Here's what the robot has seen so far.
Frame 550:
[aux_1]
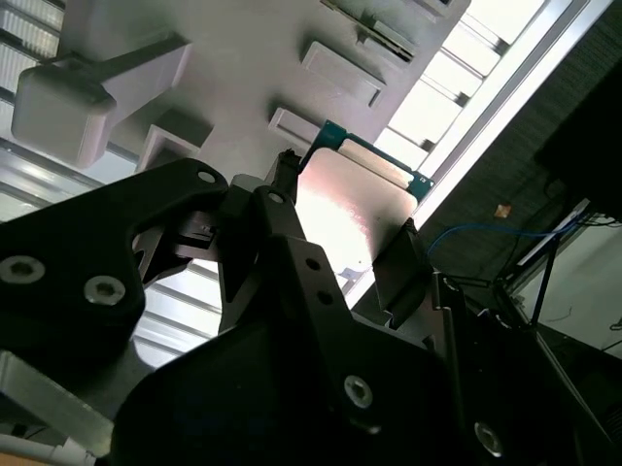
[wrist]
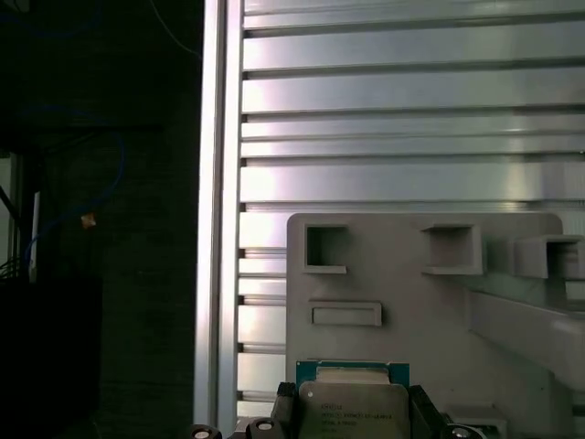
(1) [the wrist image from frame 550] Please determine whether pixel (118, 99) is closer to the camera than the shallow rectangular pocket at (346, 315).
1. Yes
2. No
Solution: 2.
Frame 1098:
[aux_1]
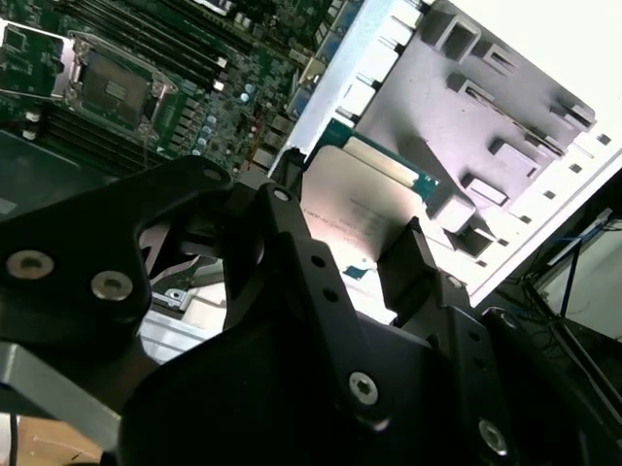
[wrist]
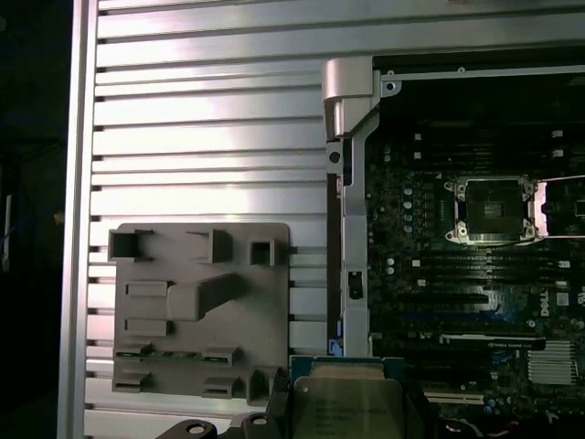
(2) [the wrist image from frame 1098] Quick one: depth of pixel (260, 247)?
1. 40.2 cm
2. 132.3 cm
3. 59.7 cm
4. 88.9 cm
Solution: 1.
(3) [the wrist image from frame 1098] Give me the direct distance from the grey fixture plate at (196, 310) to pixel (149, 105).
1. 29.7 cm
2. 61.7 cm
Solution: 1.
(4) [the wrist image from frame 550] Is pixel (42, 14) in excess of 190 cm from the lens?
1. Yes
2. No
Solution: 2.
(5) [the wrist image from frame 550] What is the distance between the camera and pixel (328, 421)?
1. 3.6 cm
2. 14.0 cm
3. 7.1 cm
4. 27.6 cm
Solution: 2.
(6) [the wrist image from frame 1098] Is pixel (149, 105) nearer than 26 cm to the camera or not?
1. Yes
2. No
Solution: 2.
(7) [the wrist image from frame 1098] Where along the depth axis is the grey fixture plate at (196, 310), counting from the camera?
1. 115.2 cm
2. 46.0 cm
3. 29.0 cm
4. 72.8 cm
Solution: 3.
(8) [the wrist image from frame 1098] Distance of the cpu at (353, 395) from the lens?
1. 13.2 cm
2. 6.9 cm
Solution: 1.
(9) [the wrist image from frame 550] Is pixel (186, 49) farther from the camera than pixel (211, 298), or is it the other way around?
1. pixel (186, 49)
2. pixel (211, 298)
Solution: 1.
